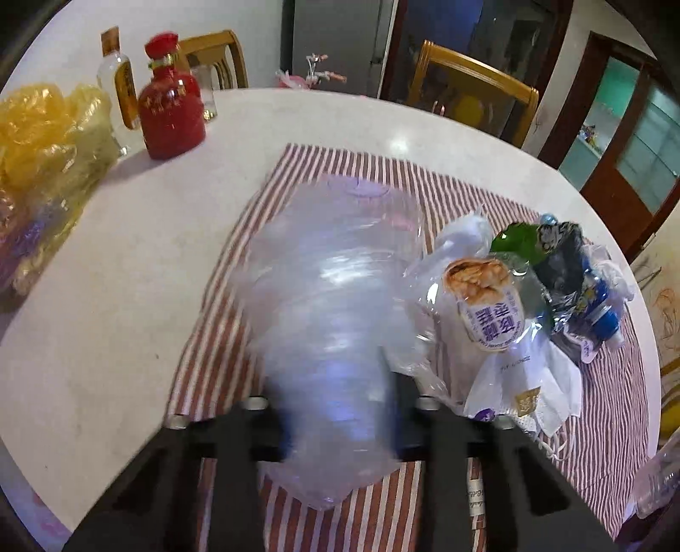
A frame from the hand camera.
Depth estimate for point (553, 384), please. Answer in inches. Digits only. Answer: 5.5
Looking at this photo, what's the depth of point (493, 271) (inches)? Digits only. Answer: 6.2
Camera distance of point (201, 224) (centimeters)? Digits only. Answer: 21.8
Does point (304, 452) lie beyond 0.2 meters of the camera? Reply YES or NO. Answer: NO.
